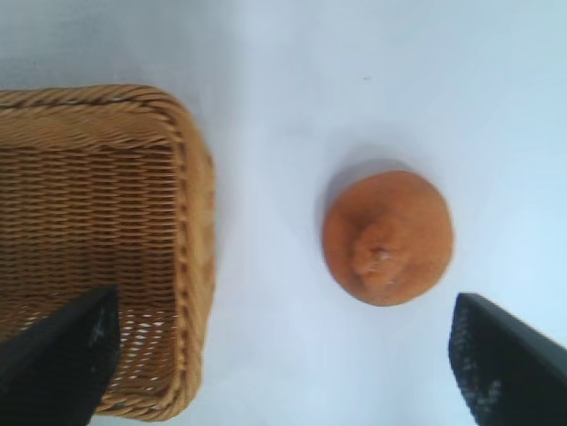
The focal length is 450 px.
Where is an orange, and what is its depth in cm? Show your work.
Pixel: (387, 237)
Edges: (324, 256), (452, 221)
Span in pixels = √((452 − 324)² + (256 − 221)²) = 133 px
Real span ≈ 8.9 cm
Depth = focal length × real span ÷ span in pixels = 450 × 8.9 ÷ 133 = 30.1 cm
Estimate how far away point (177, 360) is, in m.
0.248
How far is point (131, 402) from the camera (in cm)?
26.6
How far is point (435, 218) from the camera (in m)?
0.298
